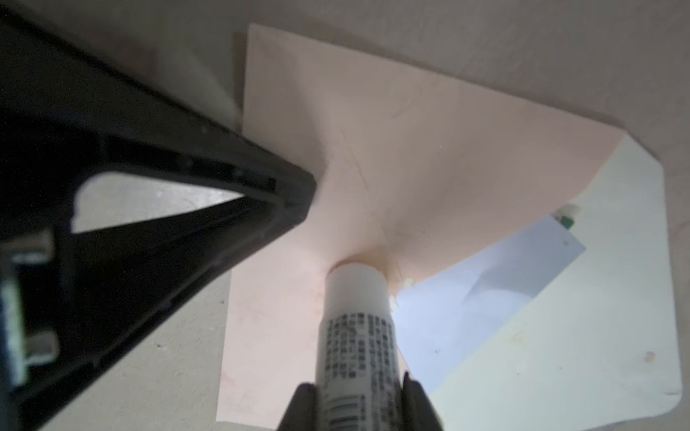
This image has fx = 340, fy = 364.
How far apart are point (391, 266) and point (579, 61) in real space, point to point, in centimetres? 8.0
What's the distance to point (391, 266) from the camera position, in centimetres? 11.9
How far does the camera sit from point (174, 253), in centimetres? 8.6
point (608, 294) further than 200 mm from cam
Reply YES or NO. NO
